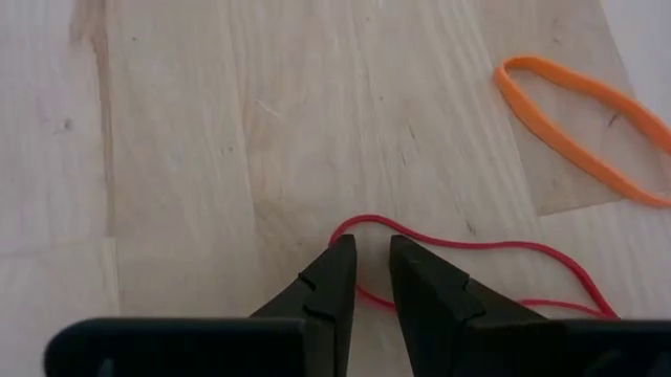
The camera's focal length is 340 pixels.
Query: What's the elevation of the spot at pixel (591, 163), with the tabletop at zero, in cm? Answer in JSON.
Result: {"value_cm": 0.0}
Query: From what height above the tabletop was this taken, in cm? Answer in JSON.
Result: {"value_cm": 11.2}
